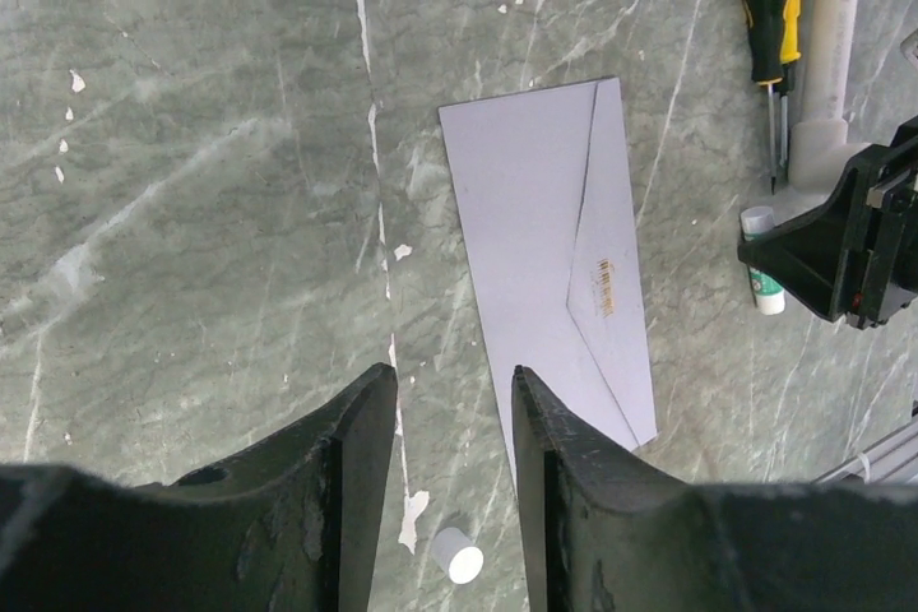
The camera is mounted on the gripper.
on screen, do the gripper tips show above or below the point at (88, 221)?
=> below
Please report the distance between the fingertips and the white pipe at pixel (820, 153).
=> 34.4 cm
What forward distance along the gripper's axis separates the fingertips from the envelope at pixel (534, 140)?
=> 15.8 cm
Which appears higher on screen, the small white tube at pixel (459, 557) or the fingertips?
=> the fingertips
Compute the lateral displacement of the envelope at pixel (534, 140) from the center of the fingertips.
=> right by 3.4 cm
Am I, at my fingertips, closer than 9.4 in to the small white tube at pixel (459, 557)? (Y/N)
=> Y
